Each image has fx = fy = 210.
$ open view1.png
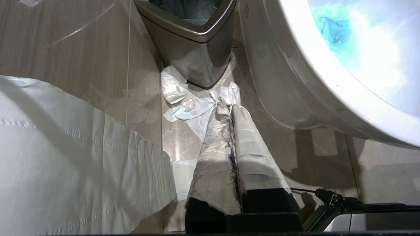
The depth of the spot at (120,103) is 43 cm.
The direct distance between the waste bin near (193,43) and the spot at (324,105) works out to 34 cm.
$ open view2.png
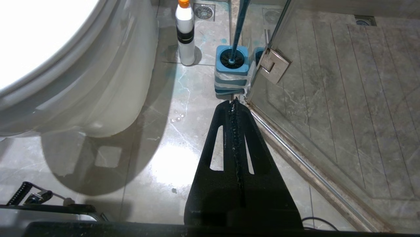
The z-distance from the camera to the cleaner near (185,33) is 68 cm.
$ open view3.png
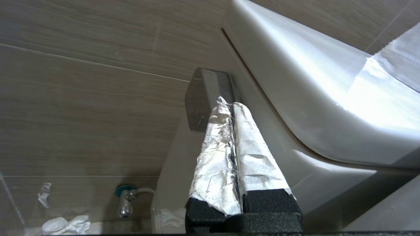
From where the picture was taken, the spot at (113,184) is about 55 cm away.
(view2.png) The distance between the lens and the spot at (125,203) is 64 cm.
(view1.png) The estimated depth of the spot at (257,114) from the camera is 73 cm.
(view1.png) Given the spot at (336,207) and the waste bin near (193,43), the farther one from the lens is the waste bin near (193,43).
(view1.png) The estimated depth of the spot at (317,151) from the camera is 69 cm.
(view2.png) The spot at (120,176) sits 67 cm from the camera.
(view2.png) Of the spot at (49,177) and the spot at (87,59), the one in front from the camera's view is the spot at (87,59).
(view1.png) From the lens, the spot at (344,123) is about 28 cm away.
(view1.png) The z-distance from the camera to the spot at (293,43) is 26 cm.
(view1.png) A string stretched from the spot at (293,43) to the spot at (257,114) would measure 48 cm.
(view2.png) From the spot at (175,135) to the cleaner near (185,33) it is 33 cm.
